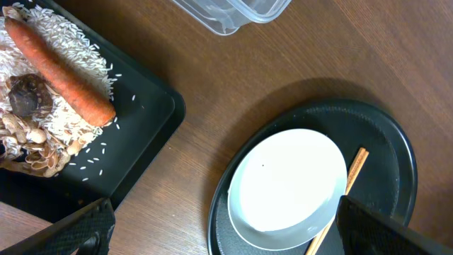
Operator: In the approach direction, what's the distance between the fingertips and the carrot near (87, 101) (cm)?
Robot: 14.3cm in the pointing direction.
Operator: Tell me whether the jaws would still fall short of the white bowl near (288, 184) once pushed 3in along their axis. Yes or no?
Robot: Yes
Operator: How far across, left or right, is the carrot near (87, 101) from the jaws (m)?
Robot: Looks like 0.137m left.
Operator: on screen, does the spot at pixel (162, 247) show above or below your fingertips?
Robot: In the picture, the spot at pixel (162, 247) is below the fingertips.
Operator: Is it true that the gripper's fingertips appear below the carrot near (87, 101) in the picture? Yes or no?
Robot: Yes.
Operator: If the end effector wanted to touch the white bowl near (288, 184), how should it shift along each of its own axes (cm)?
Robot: Move the gripper 9.2cm right, 15.4cm down and 20.1cm forward.
